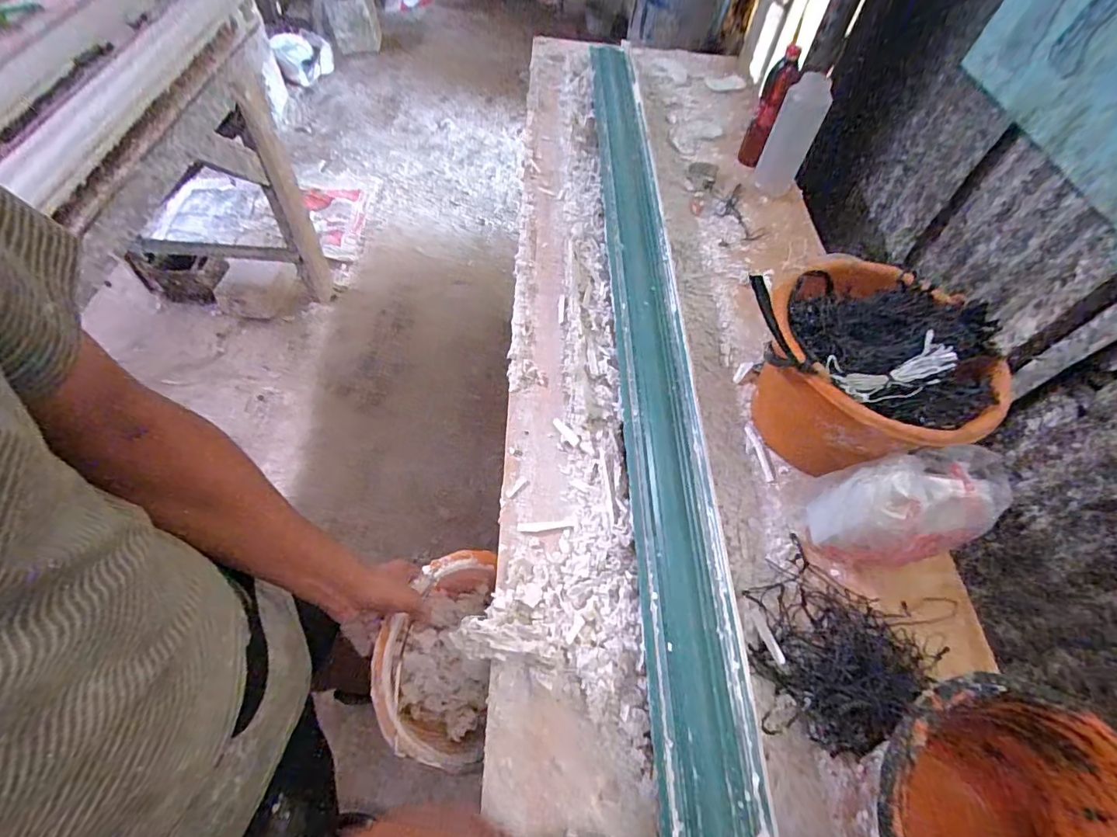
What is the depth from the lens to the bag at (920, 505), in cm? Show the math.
Opposite edges: (804, 532), (1011, 484)
Actual size parallel to the image plane ≈ 24.3 cm
Size in pixels = √((1011 − 804)² + (532 − 484)²) = 212 px
Focal length ≈ 500 px
Distance from the camera = focal length × actual size ÷ size in pixels = 500 × 24.3 ÷ 212 = 57.3 cm
